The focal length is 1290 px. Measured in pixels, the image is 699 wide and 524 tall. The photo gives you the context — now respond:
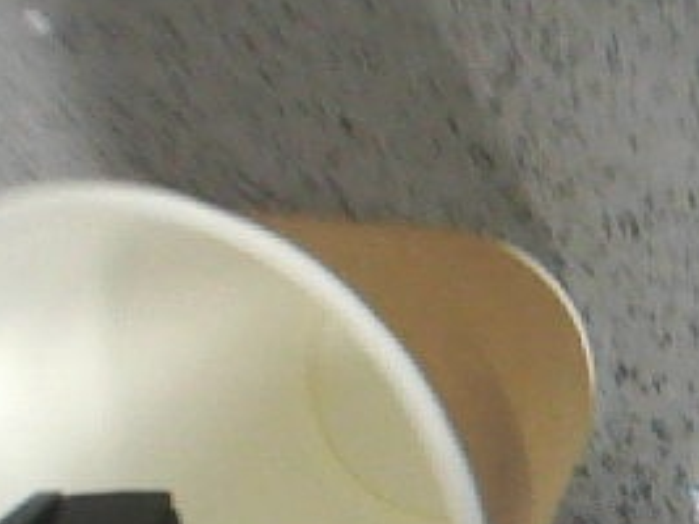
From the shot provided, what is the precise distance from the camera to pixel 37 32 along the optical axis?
0.29 m

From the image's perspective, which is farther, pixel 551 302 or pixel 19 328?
pixel 551 302

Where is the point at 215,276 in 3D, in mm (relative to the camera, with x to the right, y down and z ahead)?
(-19, 2, 187)

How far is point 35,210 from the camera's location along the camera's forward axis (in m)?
0.15

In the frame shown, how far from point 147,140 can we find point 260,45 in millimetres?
34

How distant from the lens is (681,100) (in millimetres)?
240

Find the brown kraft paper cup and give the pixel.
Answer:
[179, 389]

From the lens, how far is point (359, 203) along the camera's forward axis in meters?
0.27

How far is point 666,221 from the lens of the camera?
0.797 ft

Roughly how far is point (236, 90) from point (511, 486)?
0.15 meters

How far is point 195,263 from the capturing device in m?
0.17

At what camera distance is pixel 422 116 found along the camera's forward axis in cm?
26.0

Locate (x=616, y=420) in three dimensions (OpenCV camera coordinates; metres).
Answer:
(0.052, 0.031, 0.248)

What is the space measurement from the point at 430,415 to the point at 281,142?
0.16 m

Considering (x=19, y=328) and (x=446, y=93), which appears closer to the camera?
(x=19, y=328)

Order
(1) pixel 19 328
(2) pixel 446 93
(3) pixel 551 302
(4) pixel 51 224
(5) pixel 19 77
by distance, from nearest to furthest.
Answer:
(4) pixel 51 224, (1) pixel 19 328, (3) pixel 551 302, (2) pixel 446 93, (5) pixel 19 77

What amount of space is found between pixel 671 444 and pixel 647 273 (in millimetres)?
33

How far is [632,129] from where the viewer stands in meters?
0.24
